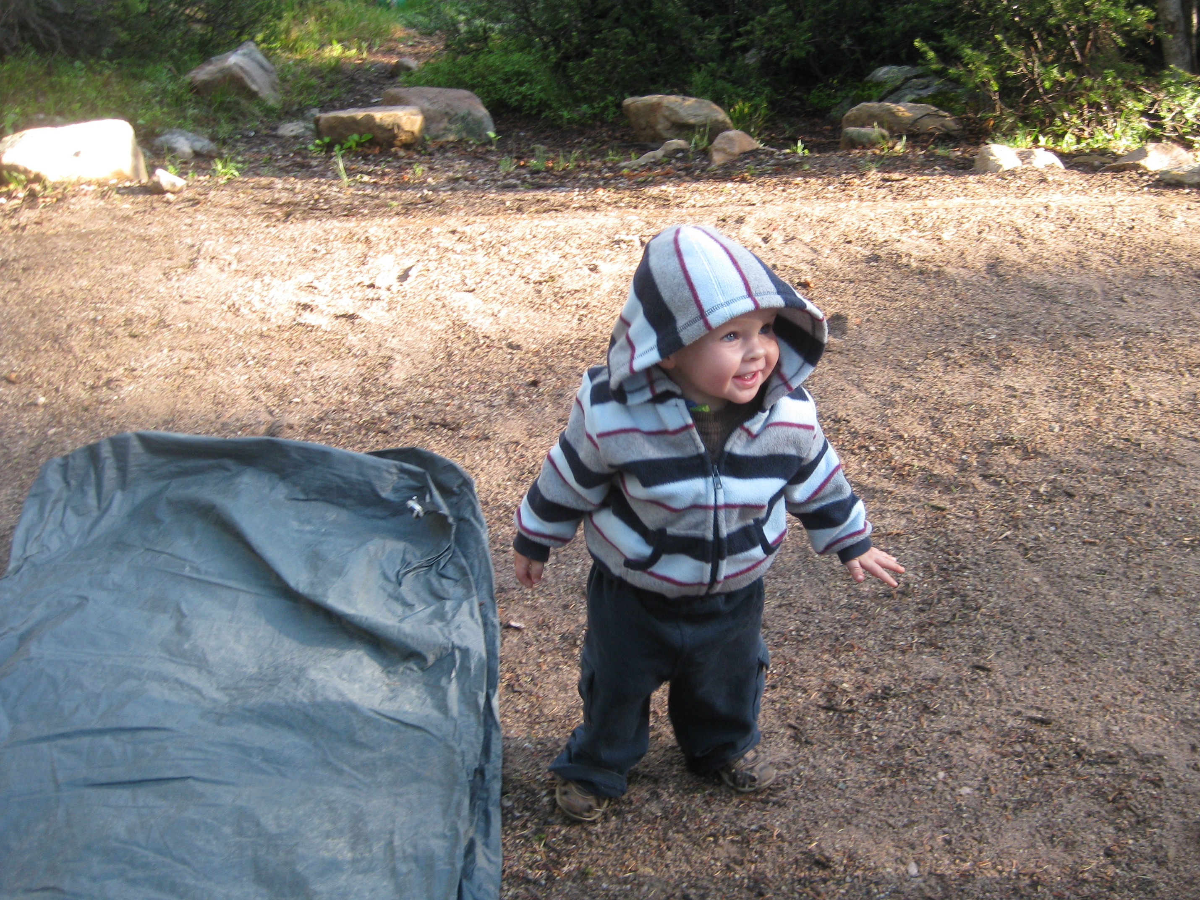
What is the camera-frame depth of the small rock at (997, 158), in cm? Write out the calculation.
Edges: (974, 165), (1021, 162)
Actual size across the view: about 26.5 cm
Size in pixels = sqrt((1021 - 974)^2 + (165 - 162)^2) = 47 px
Focal length: about 1020 px
Distance from the camera = focal length * actual size / size in pixels = 1020 * 26.5 / 47 = 575.1 cm
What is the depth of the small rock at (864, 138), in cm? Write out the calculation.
Edges: (839, 139), (889, 137)
Actual size across the view: about 31.0 cm
Size in pixels = sqrt((889 - 839)^2 + (139 - 137)^2) = 50 px
Distance from the camera = focal length * actual size / size in pixels = 1020 * 31.0 / 50 = 632.4 cm
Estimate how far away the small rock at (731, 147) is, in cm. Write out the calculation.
Edges: (710, 162), (755, 140)
Actual size across the view: about 31.6 cm
Size in pixels = sqrt((755 - 710)^2 + (162 - 140)^2) = 50 px
Distance from the camera = focal length * actual size / size in pixels = 1020 * 31.6 / 50 = 644.6 cm
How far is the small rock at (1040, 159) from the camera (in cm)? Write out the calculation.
Edges: (1016, 150), (1064, 167)
Actual size across the view: about 28.9 cm
Size in pixels = sqrt((1064 - 1016)^2 + (167 - 150)^2) = 51 px
Distance from the camera = focal length * actual size / size in pixels = 1020 * 28.9 / 51 = 578.0 cm
